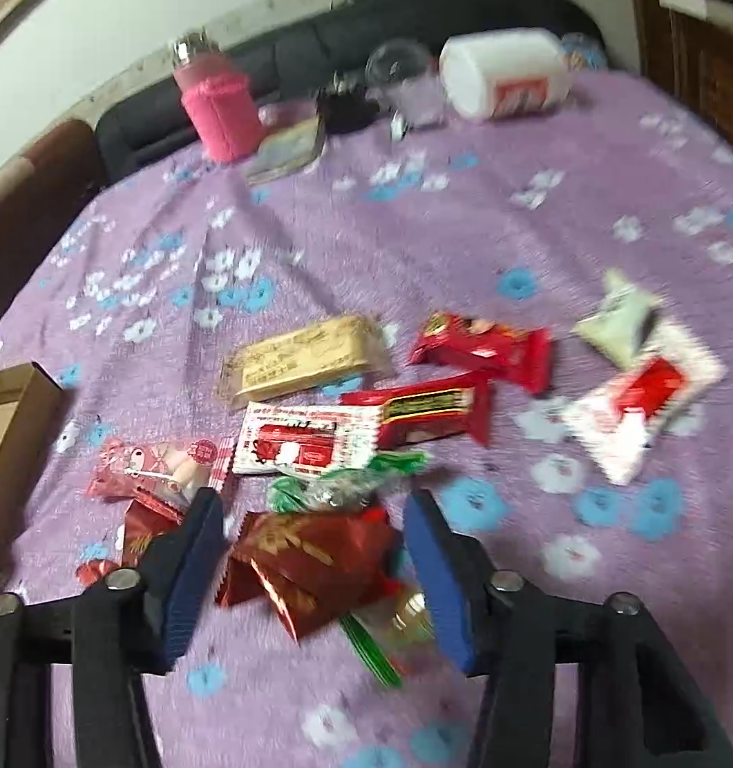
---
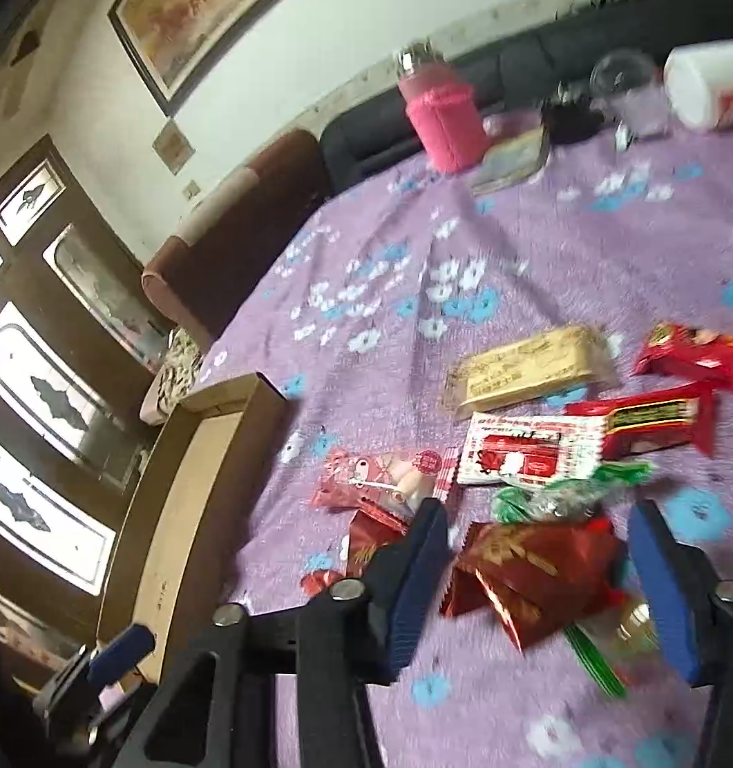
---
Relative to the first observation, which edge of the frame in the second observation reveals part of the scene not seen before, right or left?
left
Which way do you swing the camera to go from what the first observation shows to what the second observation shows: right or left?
left
